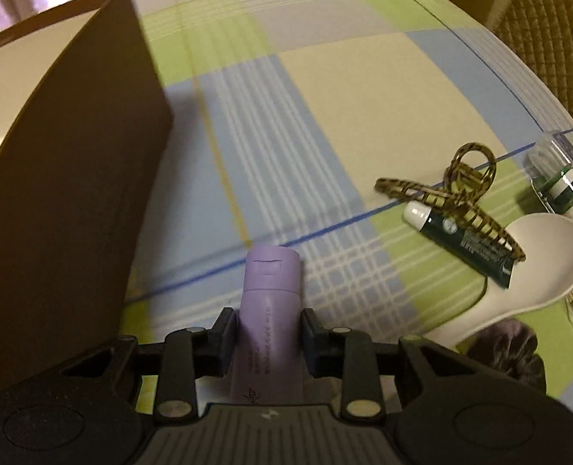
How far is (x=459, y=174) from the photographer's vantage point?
0.184 metres

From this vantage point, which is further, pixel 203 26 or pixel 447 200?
pixel 203 26

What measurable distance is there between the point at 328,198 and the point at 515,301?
134mm

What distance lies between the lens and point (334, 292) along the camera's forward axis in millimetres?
176

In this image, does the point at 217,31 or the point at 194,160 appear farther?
the point at 217,31

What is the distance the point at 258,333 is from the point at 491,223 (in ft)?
0.487

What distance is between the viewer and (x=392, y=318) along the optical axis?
0.168m

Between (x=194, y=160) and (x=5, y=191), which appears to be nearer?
(x=5, y=191)

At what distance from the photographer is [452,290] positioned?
17.3 cm

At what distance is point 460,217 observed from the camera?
0.596 ft

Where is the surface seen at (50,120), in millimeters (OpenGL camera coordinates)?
(-92, 45, -96)

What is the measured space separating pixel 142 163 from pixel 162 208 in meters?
0.032

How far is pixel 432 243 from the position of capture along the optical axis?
0.186m

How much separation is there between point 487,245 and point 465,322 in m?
0.054

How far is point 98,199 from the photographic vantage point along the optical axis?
140 millimetres

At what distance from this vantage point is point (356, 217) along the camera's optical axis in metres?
0.194

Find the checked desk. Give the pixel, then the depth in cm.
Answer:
(341, 106), 23.2 cm

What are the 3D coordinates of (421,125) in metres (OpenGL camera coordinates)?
(0.105, 0.082, -0.224)
